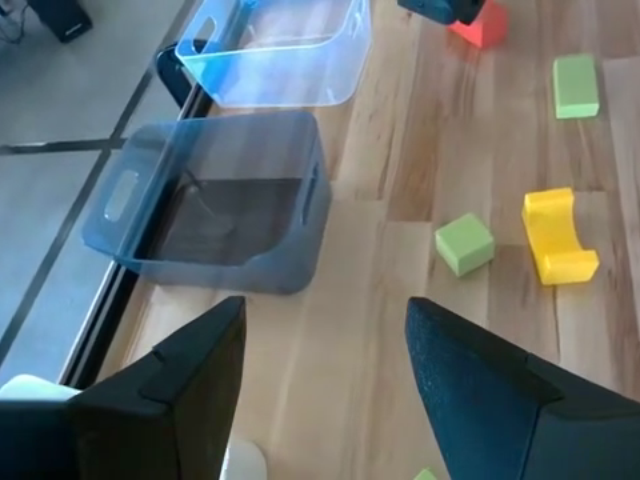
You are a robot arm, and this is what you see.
Give me the depth of the spot at 87,30. Report lengths in centimetres.
=> about 317.0 cm
Distance of the spot at 35,203 from the lens, in centimetres?
=> about 221.1 cm
Has the spot at 59,246 got more than 320 cm of space between it and the camera?
=> no
Please tell me the depth of the spot at 294,278 as seen from the camera. Report lengths in centimetres.
=> about 34.5 cm
depth from camera for the spot at 374,314
Report lengths in centimetres.
=> about 33.8 cm
Tell me the distance from the viewpoint to the spot at 384,198. Report lengths in centimetres.
=> about 39.2 cm
Let me check the distance from the spot at 35,203 to the spot at 448,414. Report lengths in centimetres.
=> about 264.2 cm
is the camera less than 4.1 cm away from the spot at 448,414
=> no
